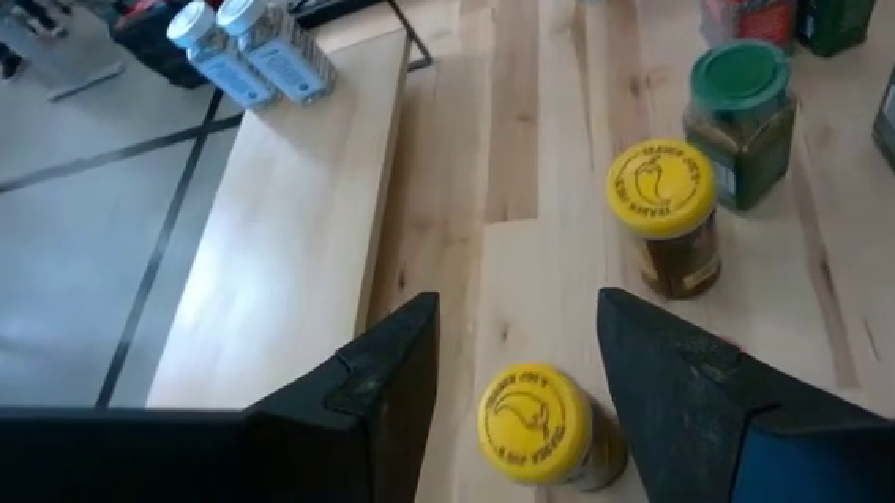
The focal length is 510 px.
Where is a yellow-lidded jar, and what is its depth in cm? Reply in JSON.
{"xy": [551, 439], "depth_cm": 20.7}
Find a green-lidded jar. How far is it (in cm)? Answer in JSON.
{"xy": [741, 111], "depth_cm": 24.5}
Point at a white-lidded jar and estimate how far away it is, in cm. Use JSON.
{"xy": [198, 37], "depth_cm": 45.9}
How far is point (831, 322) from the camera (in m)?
0.279
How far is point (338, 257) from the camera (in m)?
0.397
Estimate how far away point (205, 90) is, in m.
2.683
